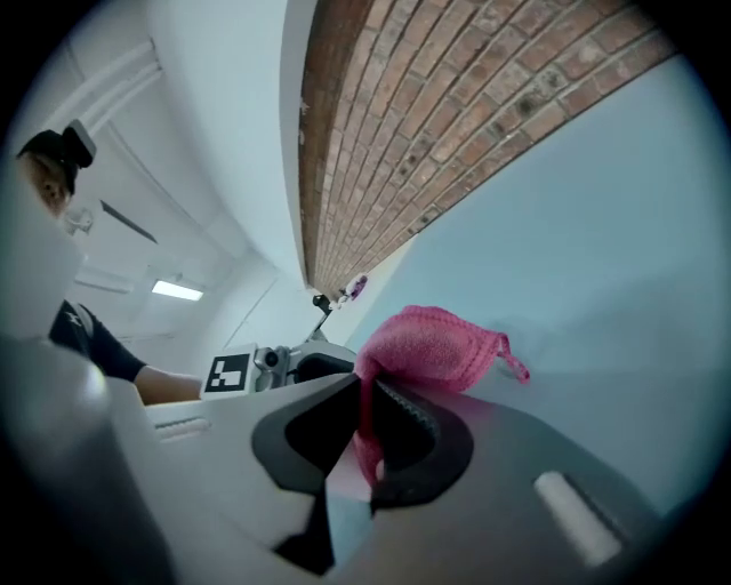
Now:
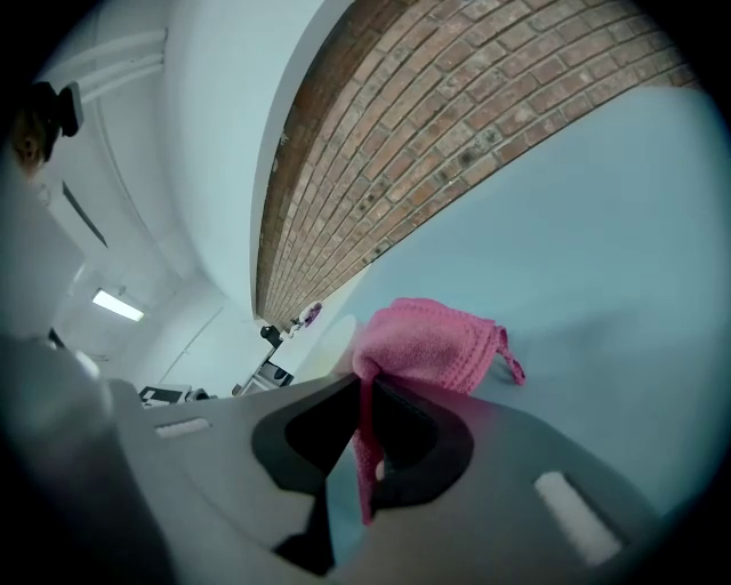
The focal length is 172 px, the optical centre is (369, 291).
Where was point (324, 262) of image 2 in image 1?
[367, 233]
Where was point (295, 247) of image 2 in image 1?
[336, 220]
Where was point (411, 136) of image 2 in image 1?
[452, 82]
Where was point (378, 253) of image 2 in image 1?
[425, 222]
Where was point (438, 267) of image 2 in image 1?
[499, 255]
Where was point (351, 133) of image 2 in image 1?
[377, 87]
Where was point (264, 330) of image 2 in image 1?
[316, 299]
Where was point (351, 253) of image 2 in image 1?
[395, 223]
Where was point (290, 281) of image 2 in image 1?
[336, 253]
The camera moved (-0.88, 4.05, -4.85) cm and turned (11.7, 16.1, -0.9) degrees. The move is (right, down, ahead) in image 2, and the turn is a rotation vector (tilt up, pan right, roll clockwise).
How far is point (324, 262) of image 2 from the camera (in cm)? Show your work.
Same point in image 1: (367, 233)
Lens distortion: small
With the camera's turn undone = (367, 233) rotated by (-11.7, -16.1, 0.9) degrees = (319, 268)
Shift in y = 268 - 262 = 6 px, too small to triangulate
Estimated depth ≈ 98.1 cm
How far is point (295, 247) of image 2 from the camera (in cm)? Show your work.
Same point in image 1: (336, 220)
Lens distortion: small
With the camera's turn undone = (336, 220) rotated by (-11.7, -16.1, 0.9) degrees = (286, 253)
Shift in x = 286 - 295 = -9 px, too small to triangulate
Estimated depth ≈ 101.1 cm
